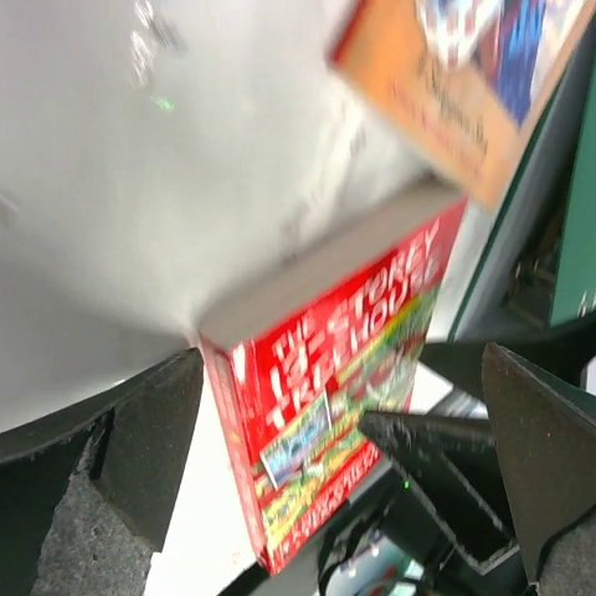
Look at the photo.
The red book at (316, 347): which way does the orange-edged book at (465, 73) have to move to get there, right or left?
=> left
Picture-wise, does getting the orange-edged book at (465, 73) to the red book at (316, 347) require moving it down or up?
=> down
